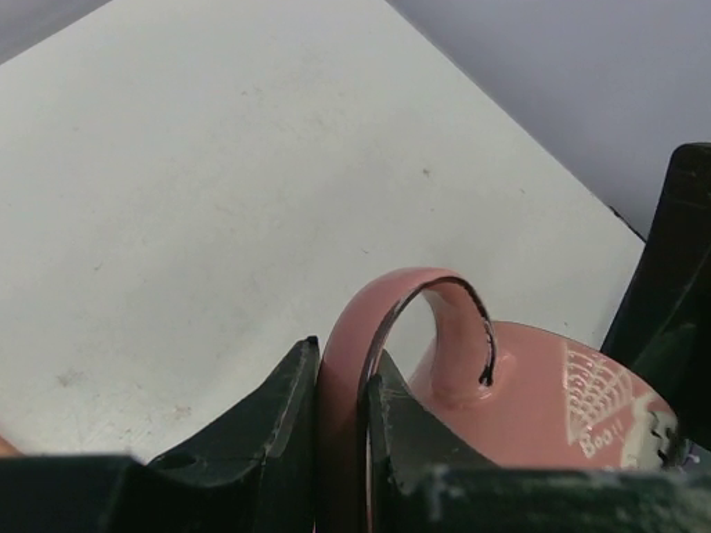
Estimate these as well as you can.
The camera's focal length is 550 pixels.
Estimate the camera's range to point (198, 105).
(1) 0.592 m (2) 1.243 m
(1) 0.592 m
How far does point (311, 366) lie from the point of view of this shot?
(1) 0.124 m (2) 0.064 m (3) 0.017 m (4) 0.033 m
(1) 0.124 m
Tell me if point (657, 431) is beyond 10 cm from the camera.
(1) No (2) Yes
(2) Yes
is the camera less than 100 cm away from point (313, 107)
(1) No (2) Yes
(2) Yes
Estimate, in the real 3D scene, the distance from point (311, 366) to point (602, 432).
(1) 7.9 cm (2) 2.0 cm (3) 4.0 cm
(1) 7.9 cm
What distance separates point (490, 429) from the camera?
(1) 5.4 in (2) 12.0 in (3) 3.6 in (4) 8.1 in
(1) 5.4 in
